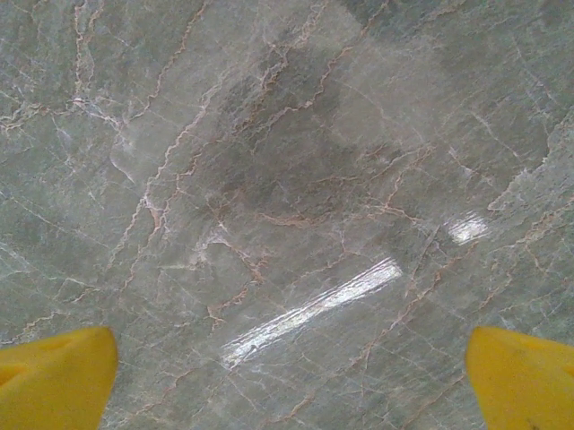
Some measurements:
measured depth of the spot at (455, 38) (m) = 0.121
greater camera distance (the spot at (98, 341), the spot at (73, 142)) = spot at (73, 142)
depth of the spot at (399, 78) (m) = 0.125
camera-to-spot at (389, 253) distance (m) = 0.149
the spot at (492, 291) observed depth (m) = 0.154
the spot at (520, 146) distance to camera (m) = 0.133
